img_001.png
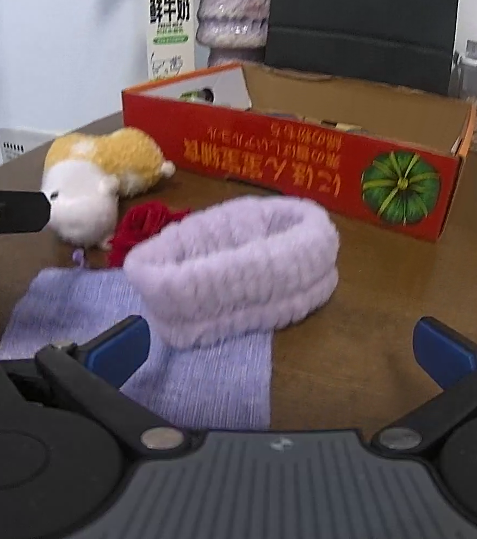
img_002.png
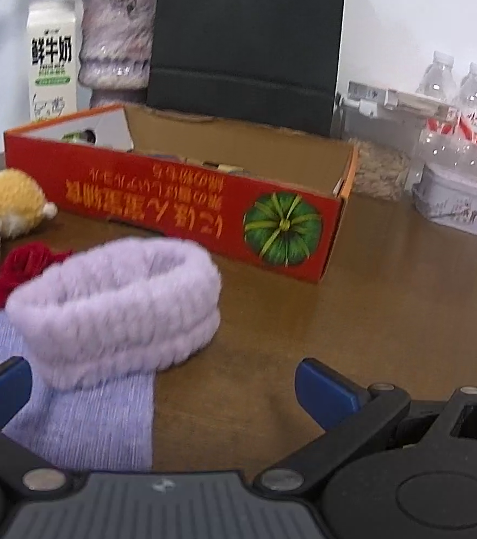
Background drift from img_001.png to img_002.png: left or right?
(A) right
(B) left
(B) left
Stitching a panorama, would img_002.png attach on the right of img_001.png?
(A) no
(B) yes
(B) yes
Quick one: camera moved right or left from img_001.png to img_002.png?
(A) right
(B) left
(A) right
